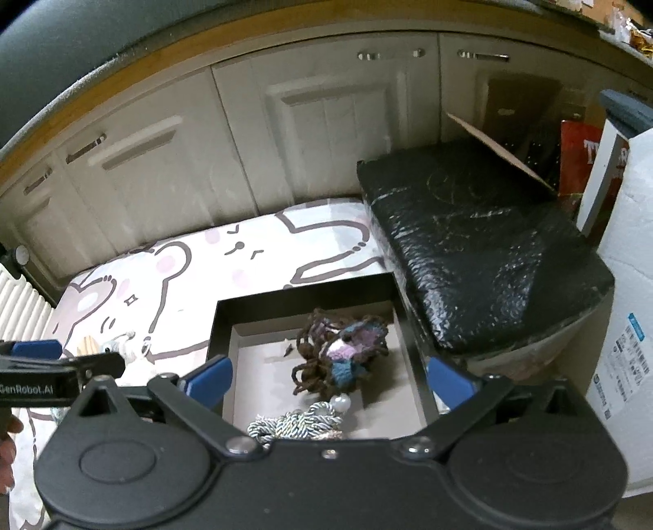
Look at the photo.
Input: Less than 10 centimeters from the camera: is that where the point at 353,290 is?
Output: No
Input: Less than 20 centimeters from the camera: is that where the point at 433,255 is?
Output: No
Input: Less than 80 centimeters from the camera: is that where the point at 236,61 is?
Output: Yes
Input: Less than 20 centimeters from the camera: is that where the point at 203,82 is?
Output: No
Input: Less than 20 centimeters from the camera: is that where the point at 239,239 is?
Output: No
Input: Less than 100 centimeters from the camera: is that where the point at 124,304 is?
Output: Yes
